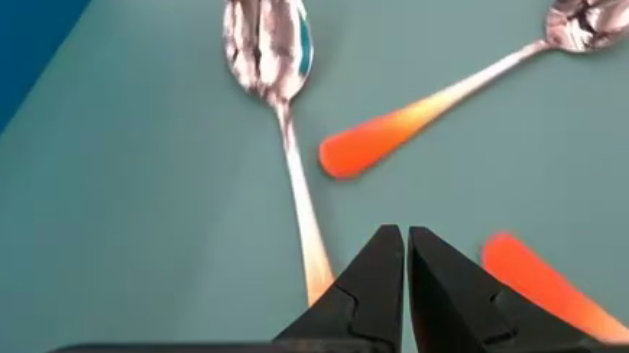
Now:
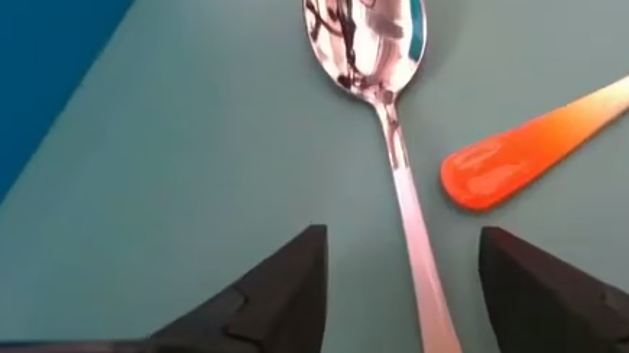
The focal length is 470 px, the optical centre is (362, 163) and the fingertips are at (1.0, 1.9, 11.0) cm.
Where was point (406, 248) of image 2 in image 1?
[295, 207]
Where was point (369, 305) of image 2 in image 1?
[270, 247]
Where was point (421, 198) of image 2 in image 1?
[305, 172]
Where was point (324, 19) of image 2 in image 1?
[240, 47]
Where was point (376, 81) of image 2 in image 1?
[275, 89]
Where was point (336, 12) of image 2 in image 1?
[249, 41]
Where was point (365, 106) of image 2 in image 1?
[266, 107]
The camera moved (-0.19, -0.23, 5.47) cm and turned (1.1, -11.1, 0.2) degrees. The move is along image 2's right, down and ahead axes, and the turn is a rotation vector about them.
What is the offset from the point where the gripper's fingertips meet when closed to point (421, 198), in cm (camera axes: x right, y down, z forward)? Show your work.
In image 1: (305, 172)
Lens distortion: small
Without the rotation = (305, 172) rotated by (-1.1, 11.1, -0.2) degrees = (396, 181)
Disparity in x = 396 − 421 = -25 px
Pixels from centre = 396 − 362 = 34 px
Depth = (focal length × move right − pixels from centre × move ahead) / disparity = (470 × (-0.19) − 34 × 5.47) / (-25) = (-89.3 − 185.98) / (-25) = -275.28 / (-25) = 11.0 cm
Right of the camera = (x − centre x) × depth / focal length = (421 − 362) × 11.0 / 470 = 1.4 cm
Down from the camera = (y − centre y) × depth / focal length = (198 − 163) × 11.0 / 470 = 0.8 cm
Offset = (right, down, depth) − fingertips = (1.4, 0.8, 11.0) − (1.0, 1.9, 11.0) = (0.4, -1.1, 0.0) cm
Between the fingers? yes
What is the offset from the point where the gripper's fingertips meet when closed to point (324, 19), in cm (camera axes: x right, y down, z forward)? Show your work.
In image 1: (240, 47)
Lens distortion: small
Without the rotation = (240, 47) rotated by (-1.1, 11.1, -0.2) degrees = (334, 60)
Disparity in y = 60 − 19 = 41 px
Pixels from centre = 60 − 163 = -103 px
Depth = (focal length × move down − pixels from centre × move ahead) / disparity = (470 × (-0.23) − (-103) × 5.47) / 41 = (-108.1 − (-563.41)) / 41 = 455.31 / 41 = 11.1 cm
Right of the camera = (x − centre x) × depth / focal length = (324 − 362) × 11.1 / 470 = -0.9 cm
Down from the camera = (y − centre y) × depth / focal length = (19 − 163) × 11.1 / 470 = -3.4 cm
Offset = (right, down, depth) − fingertips = (-0.9, -3.4, 11.1) − (1.0, 1.9, 11.0) = (-1.9, -5.3, 0.1) cm
Between the fingers? no
